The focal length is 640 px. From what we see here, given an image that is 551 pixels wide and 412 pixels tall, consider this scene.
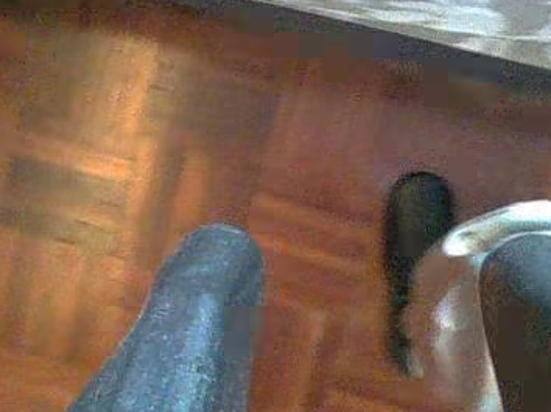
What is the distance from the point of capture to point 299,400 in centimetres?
66.7

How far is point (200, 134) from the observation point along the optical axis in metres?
0.655

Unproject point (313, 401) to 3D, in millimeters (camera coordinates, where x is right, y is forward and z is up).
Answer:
(41, 666, -210)

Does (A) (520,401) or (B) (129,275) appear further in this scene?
(B) (129,275)

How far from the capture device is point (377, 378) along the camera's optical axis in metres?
0.657

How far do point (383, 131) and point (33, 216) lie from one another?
37.5 centimetres

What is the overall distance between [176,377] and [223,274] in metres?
0.022

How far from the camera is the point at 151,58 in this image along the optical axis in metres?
0.655

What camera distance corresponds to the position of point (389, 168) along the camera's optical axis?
24.99 inches

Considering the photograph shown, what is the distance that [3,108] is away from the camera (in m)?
0.674

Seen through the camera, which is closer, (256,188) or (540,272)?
(540,272)

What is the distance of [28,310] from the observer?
68.9 centimetres

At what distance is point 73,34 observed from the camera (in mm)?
660

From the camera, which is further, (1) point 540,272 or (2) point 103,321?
(2) point 103,321

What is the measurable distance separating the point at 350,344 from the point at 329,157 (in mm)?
197

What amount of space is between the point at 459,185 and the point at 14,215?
46.4cm

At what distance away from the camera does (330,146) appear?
63.9 centimetres

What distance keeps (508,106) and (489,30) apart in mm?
277

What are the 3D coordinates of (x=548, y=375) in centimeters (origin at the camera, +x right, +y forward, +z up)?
(3.3, 7.4, -2.1)

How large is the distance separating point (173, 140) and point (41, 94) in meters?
0.143

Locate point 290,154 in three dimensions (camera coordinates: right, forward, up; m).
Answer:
(0.015, 0.645, 0.052)
